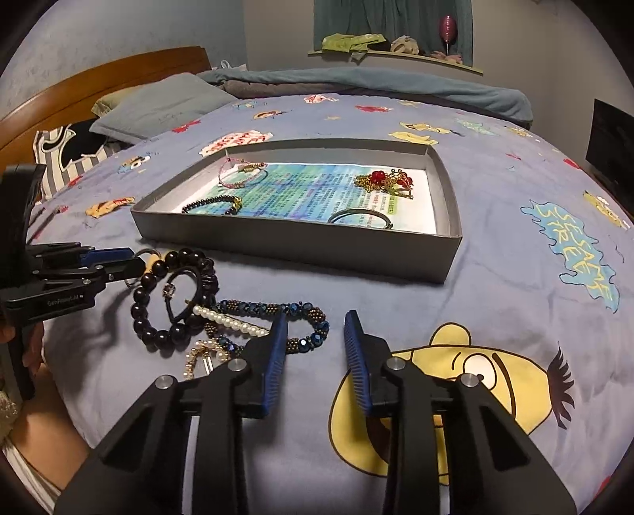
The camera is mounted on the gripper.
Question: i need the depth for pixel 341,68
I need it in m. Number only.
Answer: 0.939

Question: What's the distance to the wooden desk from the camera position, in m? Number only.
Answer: Not visible

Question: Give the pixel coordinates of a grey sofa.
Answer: Not in frame

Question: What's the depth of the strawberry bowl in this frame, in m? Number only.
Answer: Not in frame

